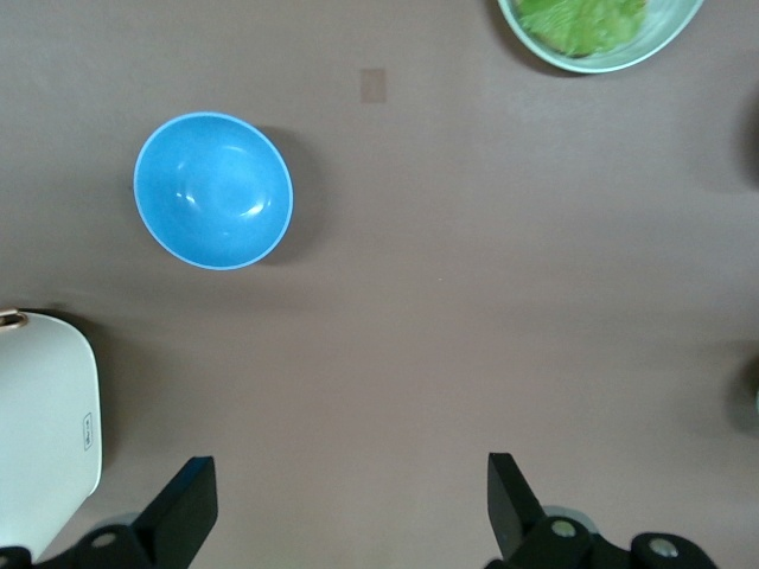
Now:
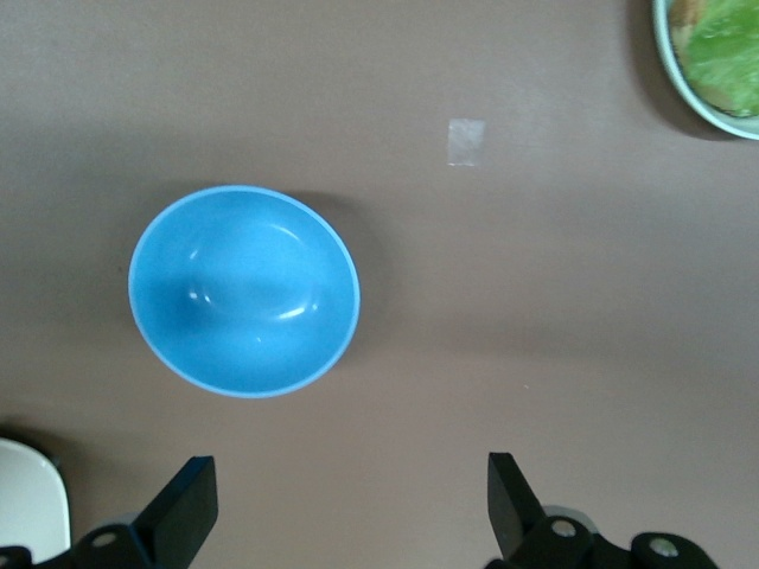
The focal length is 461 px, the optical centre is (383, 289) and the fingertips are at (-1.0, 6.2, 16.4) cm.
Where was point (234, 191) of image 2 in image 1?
[207, 116]
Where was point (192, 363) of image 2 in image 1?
[179, 243]
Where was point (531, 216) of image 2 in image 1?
[428, 140]
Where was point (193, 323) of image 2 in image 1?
[181, 216]
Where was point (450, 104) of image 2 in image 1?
[360, 59]
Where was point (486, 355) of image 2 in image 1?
[404, 252]
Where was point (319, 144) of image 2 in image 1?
[268, 90]
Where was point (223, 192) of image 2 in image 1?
[200, 117]
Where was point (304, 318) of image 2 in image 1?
[256, 216]
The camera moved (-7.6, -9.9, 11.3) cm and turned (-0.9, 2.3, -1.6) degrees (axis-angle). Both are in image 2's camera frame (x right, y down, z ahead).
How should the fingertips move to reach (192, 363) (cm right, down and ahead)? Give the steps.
Match in image 1: (179, 243)
Lens distortion: small
With the camera's turn undone = (179, 243) rotated by (0.9, -2.3, 1.6) degrees = (158, 229)
Disparity in y = 229 - 363 = -134 px
Pixels from centre = 229 - 289 = -60 px
Depth = (focal length * move down - pixels from centre * move ahead) / disparity = (461 * (-9.9) - (-60) * 11.3) / (-134) = (-4563.9 - (-678)) / (-134) = -3885.9 / (-134) = 29.0 cm
Right of the camera = (x - centre x) * depth / focal length = (192 - 383) * 29.0 / 461 = -12.0 cm
Down from the camera = (y - centre y) * depth / focal length = (363 - 289) * 29.0 / 461 = 4.7 cm
From the fingertips = (right, down, depth) - fingertips = (-12.0, 4.7, 29.0) - (-1.0, 6.2, 16.4) = (-11.0, -1.5, 12.6) cm
Between the fingers? no
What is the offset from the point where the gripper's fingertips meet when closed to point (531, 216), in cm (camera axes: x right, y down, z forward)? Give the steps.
Match in image 1: (428, 140)
Lens distortion: small
With the camera's turn undone = (428, 140) rotated by (0.9, -2.3, 1.6) degrees = (414, 134)
Disparity in x = 414 - 531 = -117 px
Pixels from centre = 414 - 383 = 31 px
Depth = (focal length * move right - pixels from centre * move ahead) / disparity = (461 * (-7.6) - 31 * 11.3) / (-117) = (-3503.6 - 350.3) / (-117) = -3853.9 / (-117) = 32.9 cm
Right of the camera: about 10.7 cm
Down from the camera: about -5.3 cm
From the fingertips = (right, down, depth) - fingertips = (10.7, -5.3, 32.9) - (-1.0, 6.2, 16.4) = (11.7, -11.5, 16.5) cm
Between the fingers? no
